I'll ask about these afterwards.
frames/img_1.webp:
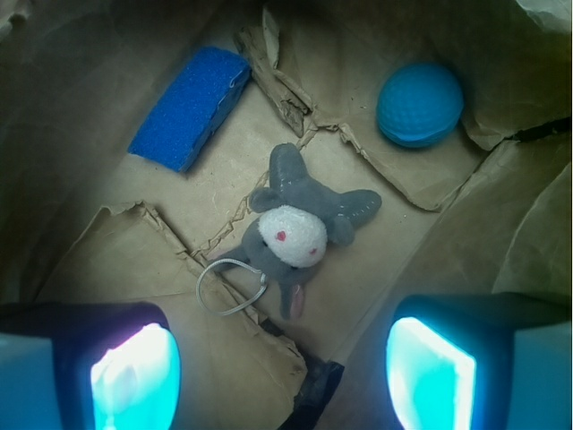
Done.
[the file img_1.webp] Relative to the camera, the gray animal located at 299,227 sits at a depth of 12.5 cm.
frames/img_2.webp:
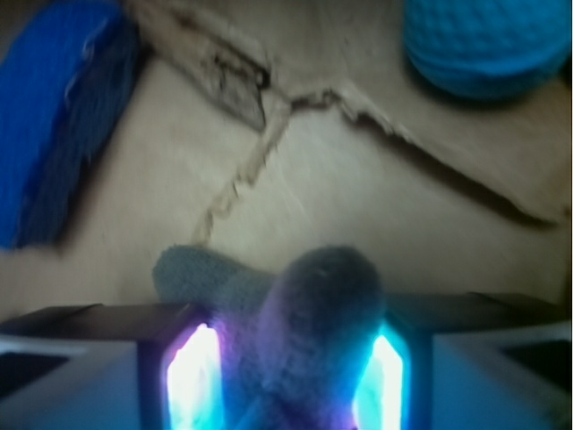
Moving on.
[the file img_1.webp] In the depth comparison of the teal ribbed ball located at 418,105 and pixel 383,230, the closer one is the teal ribbed ball located at 418,105.
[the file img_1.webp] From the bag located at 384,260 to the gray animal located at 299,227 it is 6.6 cm.
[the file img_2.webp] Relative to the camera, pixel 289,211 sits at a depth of 8.0 cm.
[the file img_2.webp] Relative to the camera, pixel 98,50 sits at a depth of 6.8 cm.
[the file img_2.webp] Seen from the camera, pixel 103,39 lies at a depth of 6.8 cm.
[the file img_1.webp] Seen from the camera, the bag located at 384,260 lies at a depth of 16.3 cm.
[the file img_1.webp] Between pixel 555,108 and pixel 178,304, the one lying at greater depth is pixel 178,304.
